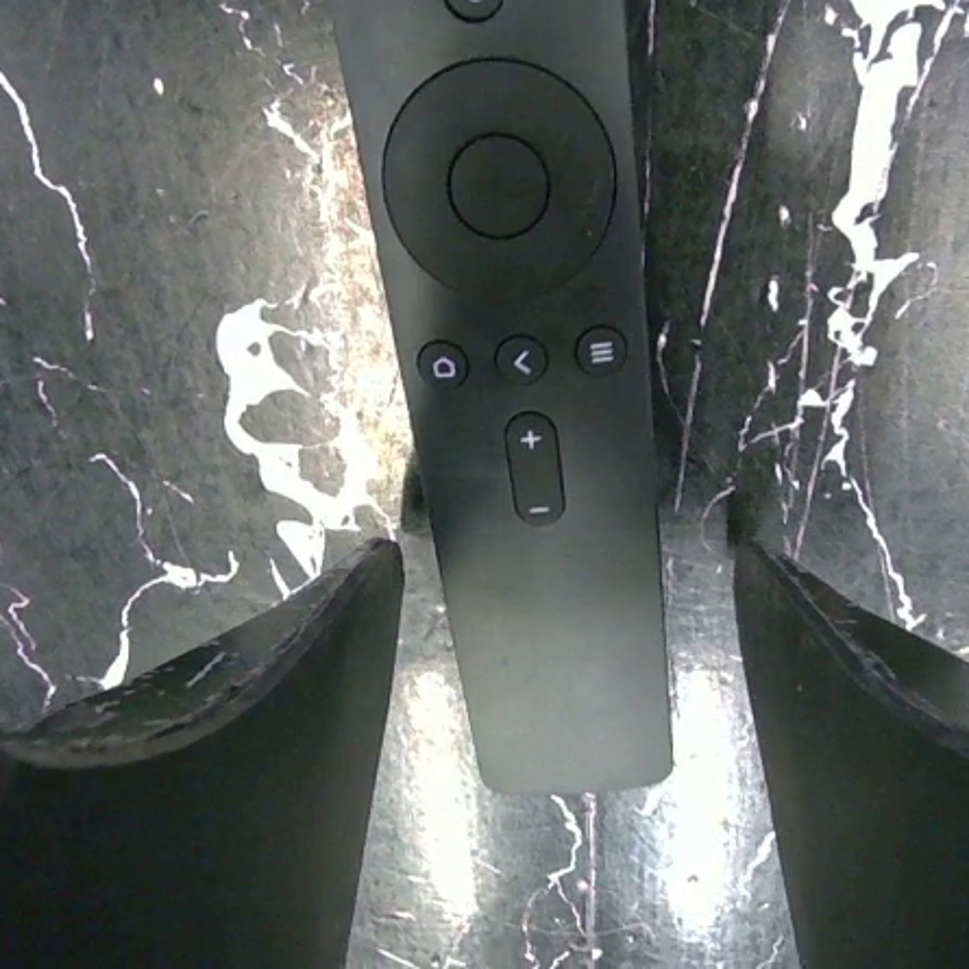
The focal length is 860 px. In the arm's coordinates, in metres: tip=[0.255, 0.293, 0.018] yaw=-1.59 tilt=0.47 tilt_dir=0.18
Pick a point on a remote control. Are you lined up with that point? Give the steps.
Remote control: pixel (477, 31)
Going straight down, the gripper lands at: (571, 566)
Offset right in the image ≈ -0.011 m
Offset up in the image ≈ 0.084 m
Image right, in the arm's axes = (cos(yaw), sin(yaw)) = (cos(-1.59), sin(-1.59)) = (-0.019, -1.000)
Image up, in the arm's axes = (-sin(yaw), cos(yaw)) = (1.000, -0.019)
Move = offset right × image right + offset up × image up = -0.011 × (-0.019, -1.000) + 0.084 × (1.000, -0.019) = (0.084, 0.009) m
Target = tip + move = (0.255, 0.293) + (0.084, 0.009) = (0.339, 0.302) m
Distance to move = √(0.084² + 0.009²) = 0.084 m
Lined up (within 0.02 m)? 0.084 ≥ 0.02, so no
